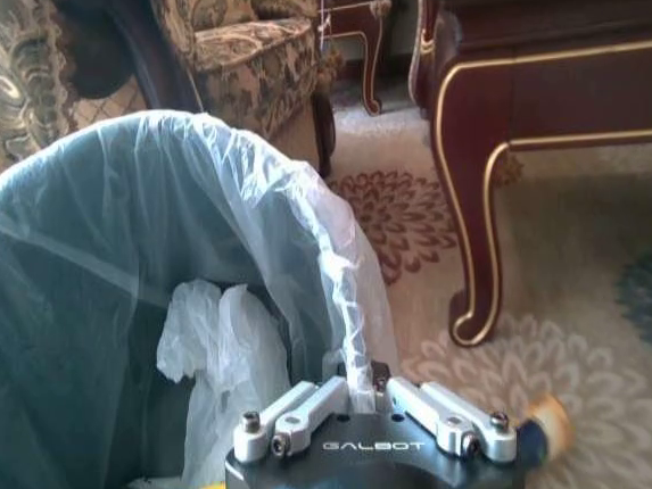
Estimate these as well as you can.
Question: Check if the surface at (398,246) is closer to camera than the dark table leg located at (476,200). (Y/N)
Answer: N

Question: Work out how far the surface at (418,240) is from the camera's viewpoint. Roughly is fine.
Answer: 100 centimeters

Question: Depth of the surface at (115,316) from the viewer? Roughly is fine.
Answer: 26 centimeters

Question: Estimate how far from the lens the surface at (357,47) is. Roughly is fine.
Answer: 179 centimeters

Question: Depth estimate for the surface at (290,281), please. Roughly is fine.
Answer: 22 centimeters

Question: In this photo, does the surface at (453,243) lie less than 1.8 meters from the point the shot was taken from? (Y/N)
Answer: Y

